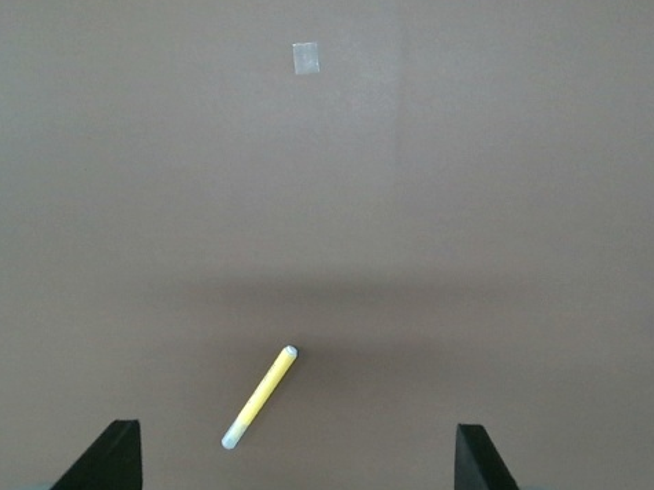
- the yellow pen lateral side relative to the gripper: left
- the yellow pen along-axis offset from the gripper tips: 385 mm
